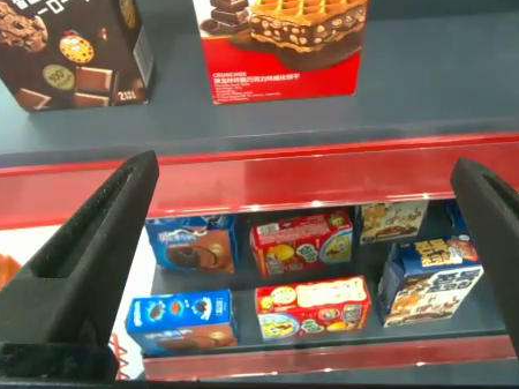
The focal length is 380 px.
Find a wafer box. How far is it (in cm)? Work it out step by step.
Location: (279, 35)
Endpoints: (202, 40), (362, 40)
Span in the image = 362 - 202 = 160 px
Real span ~ 9.8 cm
Distance from the camera = focal length * real span / span in the image = 380 * 9.8 / 160 = 23.3 cm
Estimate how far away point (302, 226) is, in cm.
54.1
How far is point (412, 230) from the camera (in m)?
0.59
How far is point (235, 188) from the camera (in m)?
0.23
